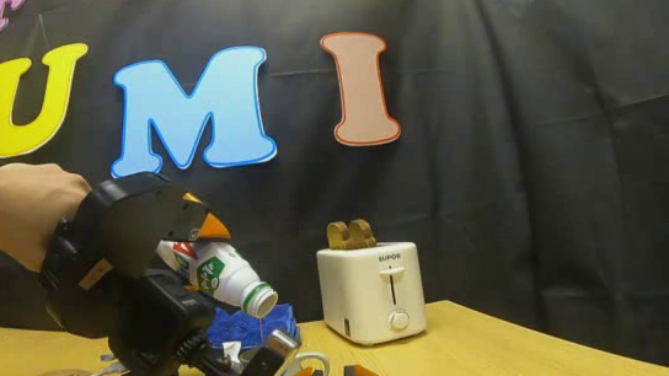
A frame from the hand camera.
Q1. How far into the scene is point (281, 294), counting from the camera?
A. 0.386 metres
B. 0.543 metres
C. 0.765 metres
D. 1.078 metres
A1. C

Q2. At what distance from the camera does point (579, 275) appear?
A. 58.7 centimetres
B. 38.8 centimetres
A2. A

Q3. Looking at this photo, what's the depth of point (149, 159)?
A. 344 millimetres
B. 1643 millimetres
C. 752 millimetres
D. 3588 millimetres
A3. C

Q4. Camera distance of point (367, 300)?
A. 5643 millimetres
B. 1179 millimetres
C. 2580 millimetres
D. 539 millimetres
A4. D

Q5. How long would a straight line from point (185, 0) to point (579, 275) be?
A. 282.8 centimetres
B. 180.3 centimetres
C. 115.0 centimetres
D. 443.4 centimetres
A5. C

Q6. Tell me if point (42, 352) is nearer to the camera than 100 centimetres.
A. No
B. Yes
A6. B

